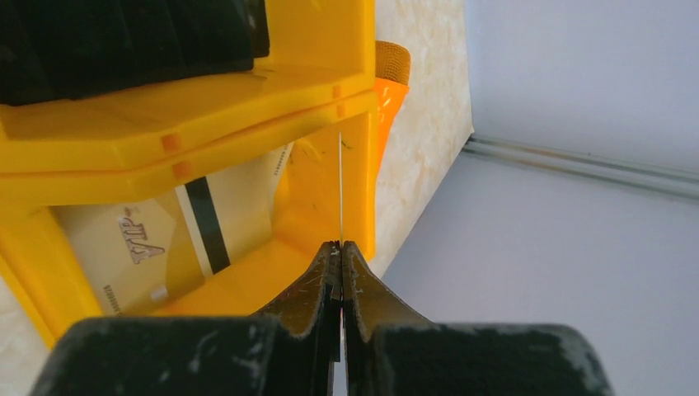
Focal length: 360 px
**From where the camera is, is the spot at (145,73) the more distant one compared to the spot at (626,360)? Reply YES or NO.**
NO

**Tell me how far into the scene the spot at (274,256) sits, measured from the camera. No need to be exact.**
249 millimetres

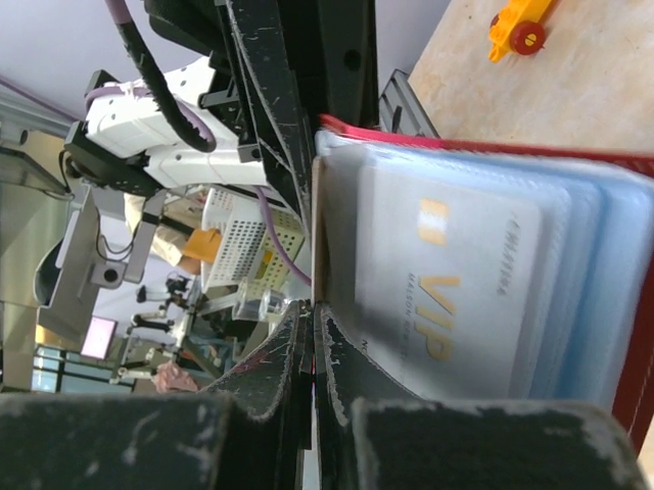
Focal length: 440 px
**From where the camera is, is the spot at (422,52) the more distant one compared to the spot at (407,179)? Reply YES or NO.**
YES

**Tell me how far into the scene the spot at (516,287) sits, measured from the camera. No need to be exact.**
109 millimetres

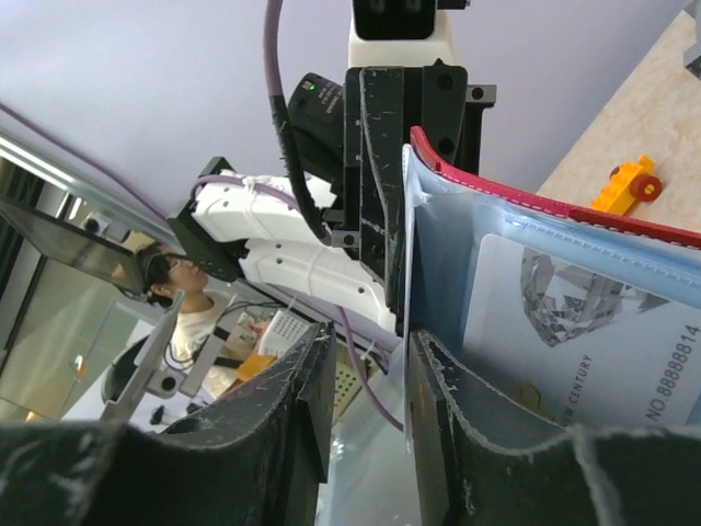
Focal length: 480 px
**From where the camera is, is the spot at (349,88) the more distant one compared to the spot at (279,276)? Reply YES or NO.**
NO

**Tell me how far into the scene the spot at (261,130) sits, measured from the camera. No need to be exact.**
773 millimetres

